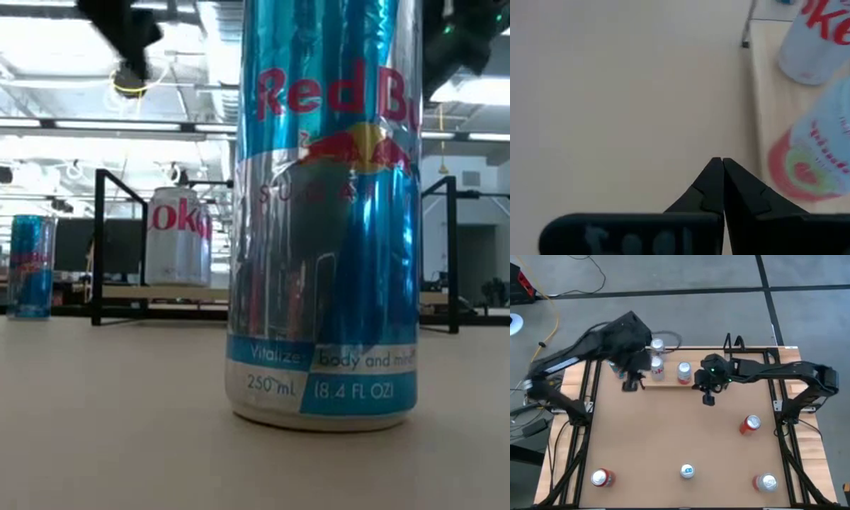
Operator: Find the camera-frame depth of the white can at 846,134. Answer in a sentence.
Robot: Its depth is about 119 millimetres.
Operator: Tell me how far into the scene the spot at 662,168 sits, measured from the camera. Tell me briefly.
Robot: 245 millimetres.
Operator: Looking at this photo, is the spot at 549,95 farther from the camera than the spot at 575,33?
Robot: No
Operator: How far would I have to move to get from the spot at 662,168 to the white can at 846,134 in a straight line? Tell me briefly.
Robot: About 173 millimetres.
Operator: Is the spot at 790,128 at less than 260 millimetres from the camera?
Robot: Yes
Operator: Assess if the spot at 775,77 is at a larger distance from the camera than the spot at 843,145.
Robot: Yes
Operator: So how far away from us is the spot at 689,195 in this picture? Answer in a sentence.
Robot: It's 68 millimetres away.
